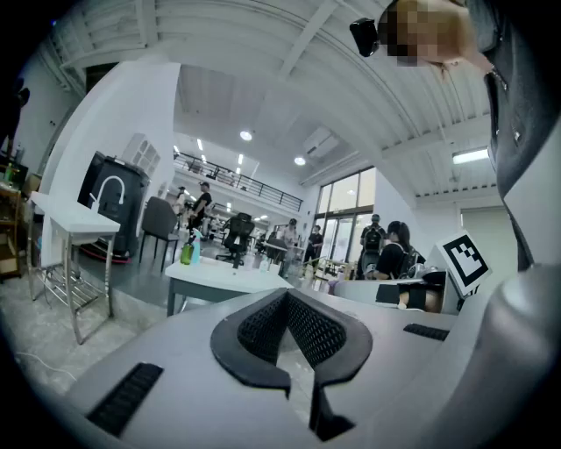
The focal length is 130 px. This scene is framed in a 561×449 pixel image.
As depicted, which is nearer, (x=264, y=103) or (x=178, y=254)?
(x=178, y=254)

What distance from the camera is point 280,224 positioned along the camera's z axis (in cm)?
788.4

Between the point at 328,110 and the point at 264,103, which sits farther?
the point at 264,103

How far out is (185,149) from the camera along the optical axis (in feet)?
20.105

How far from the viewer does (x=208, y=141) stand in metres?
5.916

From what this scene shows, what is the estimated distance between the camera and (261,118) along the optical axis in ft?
15.890

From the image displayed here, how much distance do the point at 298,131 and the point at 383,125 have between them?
15.563ft

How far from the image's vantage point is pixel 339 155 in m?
5.340

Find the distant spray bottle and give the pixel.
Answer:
(196, 249)

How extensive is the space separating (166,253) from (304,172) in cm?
765.3

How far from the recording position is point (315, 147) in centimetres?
471.7

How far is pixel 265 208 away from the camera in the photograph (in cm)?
678.4

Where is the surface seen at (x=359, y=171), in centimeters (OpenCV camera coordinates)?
(315.3, -217.1, 490.9)

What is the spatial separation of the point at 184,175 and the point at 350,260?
7.897 m

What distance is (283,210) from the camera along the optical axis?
7042 millimetres

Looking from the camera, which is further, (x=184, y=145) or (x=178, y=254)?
(x=184, y=145)

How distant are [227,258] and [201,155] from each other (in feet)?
23.920

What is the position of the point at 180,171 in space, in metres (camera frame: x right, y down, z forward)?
(-4.860, -2.422, 5.021)
